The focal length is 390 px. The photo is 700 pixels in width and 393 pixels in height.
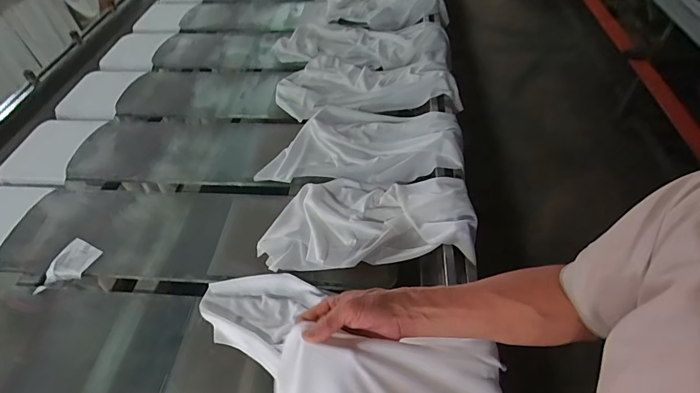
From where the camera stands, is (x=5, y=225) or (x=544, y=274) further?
(x=5, y=225)

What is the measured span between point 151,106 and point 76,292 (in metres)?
0.523

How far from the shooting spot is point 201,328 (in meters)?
0.609

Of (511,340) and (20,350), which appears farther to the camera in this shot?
(20,350)

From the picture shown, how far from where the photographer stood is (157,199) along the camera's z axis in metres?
0.780

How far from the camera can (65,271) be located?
696 mm

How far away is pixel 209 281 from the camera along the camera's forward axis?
2.215 ft

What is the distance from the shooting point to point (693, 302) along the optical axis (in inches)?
8.91

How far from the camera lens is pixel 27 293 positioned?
2.178 ft

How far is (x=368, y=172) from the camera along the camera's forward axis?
2.670ft

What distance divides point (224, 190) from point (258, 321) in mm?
313

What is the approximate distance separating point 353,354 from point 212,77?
35.66 inches

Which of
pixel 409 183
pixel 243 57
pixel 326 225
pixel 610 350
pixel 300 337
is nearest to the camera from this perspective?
pixel 610 350

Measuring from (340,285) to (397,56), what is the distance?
0.685 m

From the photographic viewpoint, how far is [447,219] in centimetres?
68.4

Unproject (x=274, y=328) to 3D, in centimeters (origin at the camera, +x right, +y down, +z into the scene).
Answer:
(-11.8, 20.5, 60.4)

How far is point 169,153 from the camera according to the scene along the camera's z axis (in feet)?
2.888

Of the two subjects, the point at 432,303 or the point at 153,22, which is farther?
the point at 153,22

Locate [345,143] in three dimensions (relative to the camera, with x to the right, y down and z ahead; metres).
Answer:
(-0.010, -0.118, 0.869)

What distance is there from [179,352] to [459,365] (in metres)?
0.409

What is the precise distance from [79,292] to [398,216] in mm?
577

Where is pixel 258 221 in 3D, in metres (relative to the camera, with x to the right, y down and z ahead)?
(-0.177, 0.048, 0.751)

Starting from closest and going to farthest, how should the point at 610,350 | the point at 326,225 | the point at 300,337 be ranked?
the point at 610,350, the point at 300,337, the point at 326,225
